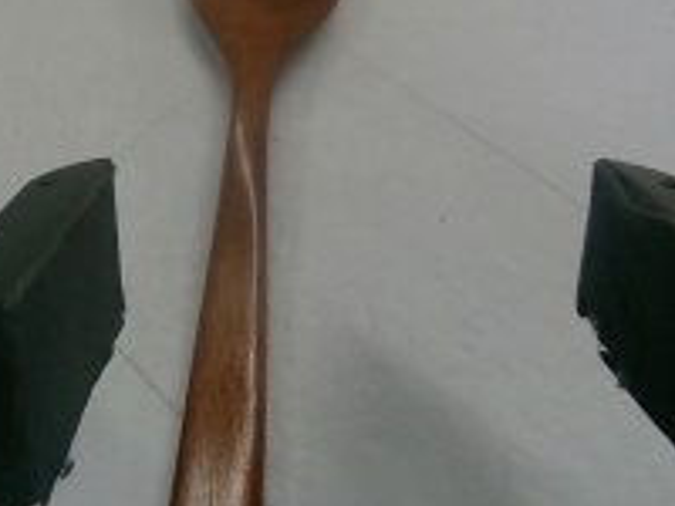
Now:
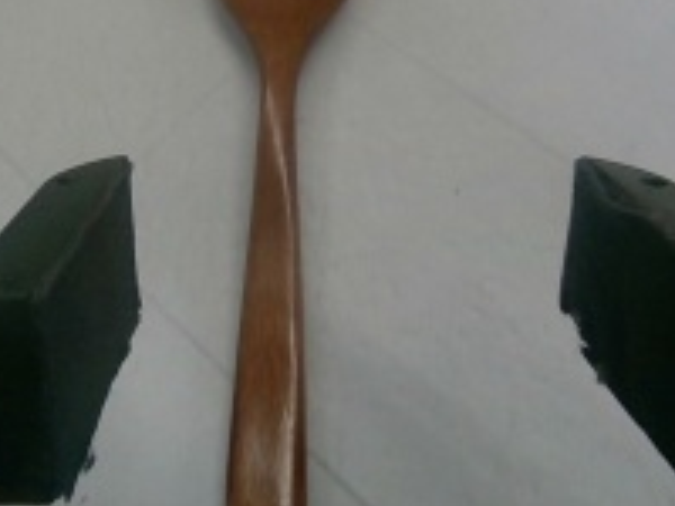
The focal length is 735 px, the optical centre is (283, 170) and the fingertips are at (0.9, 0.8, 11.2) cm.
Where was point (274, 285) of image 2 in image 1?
[235, 310]
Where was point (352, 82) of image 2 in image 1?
[331, 104]
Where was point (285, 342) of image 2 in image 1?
[244, 374]
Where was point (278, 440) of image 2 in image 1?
[227, 488]
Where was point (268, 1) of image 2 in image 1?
[245, 16]
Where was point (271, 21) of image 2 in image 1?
[247, 35]
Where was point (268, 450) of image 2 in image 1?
[215, 499]
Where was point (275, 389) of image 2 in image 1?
[229, 428]
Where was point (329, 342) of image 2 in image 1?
[296, 377]
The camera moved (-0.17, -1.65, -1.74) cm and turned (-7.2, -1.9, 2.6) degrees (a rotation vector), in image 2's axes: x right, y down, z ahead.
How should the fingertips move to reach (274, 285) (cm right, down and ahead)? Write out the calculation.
Same point in image 1: (235, 310)
Lens distortion: small
Corrected for the turn = (235, 310) rotated by (7.2, 1.9, -2.6) degrees = (264, 217)
Shift in y = 217 - 285 = -68 px
Pixels from centre = 217 - 170 = 47 px
Depth = (focal length × move down - pixels from centre × move ahead) / shift = (735 × (-1.65) - 47 × (-1.74)) / (-68) = (-1212.75 - (-81.78)) / (-68) = -1130.97 / (-68) = 16.6 cm
Right of the camera = (x - centre x) × depth / focal length = (274 - 283) × 16.6 / 735 = -0.2 cm
Down from the camera = (y - centre y) × depth / focal length = (285 - 170) × 16.6 / 735 = 2.6 cm
Offset = (right, down, depth) - fingertips = (-0.2, 2.6, 16.6) - (0.9, 0.8, 11.2) = (-1.1, 1.8, 5.4) cm
Would the fingertips close on that exact spot? no
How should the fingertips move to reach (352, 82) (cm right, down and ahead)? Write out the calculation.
Same point in image 1: (331, 104)
Lens distortion: small
Corrected for the turn = (331, 104) rotated by (7.2, 1.9, -2.6) degrees = (352, 6)
Shift in y = 6 - 82 = -76 px
Pixels from centre = 6 - 170 = -164 px
Depth = (focal length × move down - pixels from centre × move ahead) / shift = (735 × (-1.65) - (-164) × (-1.74)) / (-76) = (-1212.75 - 285.36) / (-76) = -1498.11 / (-76) = 19.7 cm
Right of the camera = (x - centre x) × depth / focal length = (352 - 283) × 19.7 / 735 = 1.8 cm
Down from the camera = (y - centre y) × depth / focal length = (82 - 170) × 19.7 / 735 = -2.4 cm
Offset = (right, down, depth) - fingertips = (1.8, -2.4, 19.7) - (0.9, 0.8, 11.2) = (0.9, -3.2, 8.5) cm
Would the fingertips close on that exact spot? no
